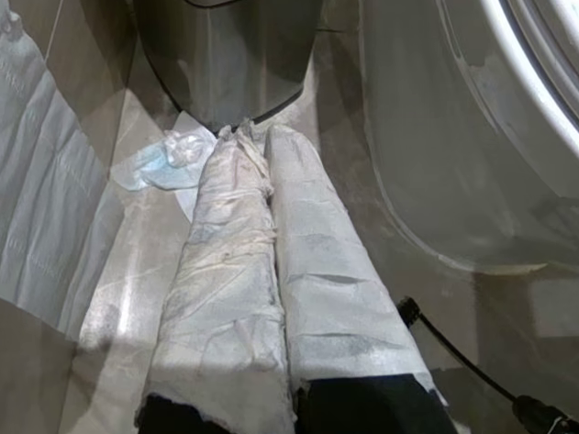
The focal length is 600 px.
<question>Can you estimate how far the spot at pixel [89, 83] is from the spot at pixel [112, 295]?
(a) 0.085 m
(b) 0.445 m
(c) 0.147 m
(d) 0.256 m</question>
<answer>(d)</answer>
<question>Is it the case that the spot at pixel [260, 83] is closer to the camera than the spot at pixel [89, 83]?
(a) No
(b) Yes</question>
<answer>(a)</answer>
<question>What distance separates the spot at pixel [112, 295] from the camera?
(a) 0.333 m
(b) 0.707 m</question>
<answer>(b)</answer>
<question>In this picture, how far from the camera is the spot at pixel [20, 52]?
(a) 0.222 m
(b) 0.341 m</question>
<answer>(a)</answer>
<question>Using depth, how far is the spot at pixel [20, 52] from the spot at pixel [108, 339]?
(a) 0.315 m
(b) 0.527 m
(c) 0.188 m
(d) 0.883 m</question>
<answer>(b)</answer>
